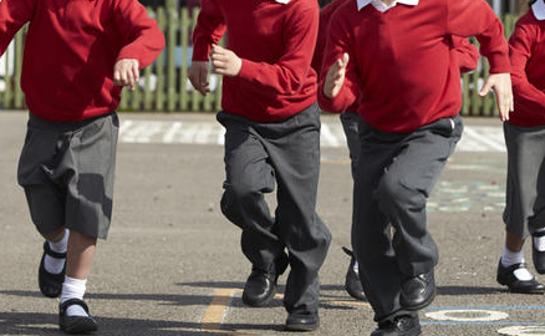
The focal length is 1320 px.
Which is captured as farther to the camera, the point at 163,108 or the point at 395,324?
the point at 163,108

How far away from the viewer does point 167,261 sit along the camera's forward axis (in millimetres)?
7909

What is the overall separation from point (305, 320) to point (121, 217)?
4217mm

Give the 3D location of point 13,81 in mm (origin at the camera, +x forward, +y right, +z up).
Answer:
(21588, -4278, 1424)

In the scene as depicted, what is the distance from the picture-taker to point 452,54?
5637 mm

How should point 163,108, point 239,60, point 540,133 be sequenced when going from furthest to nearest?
1. point 163,108
2. point 540,133
3. point 239,60

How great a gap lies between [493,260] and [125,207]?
352cm

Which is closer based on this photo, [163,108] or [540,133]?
[540,133]

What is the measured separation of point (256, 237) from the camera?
617cm

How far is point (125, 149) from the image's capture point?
49.4 ft

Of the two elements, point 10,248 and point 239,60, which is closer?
point 239,60

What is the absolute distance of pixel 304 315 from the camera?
19.4 feet

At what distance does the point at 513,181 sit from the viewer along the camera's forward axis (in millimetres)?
7092

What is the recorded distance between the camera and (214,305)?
6570 millimetres

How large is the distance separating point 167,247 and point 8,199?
107 inches

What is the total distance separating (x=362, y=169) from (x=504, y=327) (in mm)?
981

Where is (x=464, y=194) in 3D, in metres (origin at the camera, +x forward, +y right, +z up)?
(11.32, 1.63, -0.23)

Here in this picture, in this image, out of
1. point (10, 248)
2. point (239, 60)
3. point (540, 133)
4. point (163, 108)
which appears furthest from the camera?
point (163, 108)

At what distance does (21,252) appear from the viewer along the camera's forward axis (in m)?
8.23

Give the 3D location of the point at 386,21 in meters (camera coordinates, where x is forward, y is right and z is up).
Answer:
(5.49, 0.47, 0.61)

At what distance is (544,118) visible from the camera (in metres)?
6.97

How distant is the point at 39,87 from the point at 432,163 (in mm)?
1793

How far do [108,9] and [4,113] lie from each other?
14917 millimetres
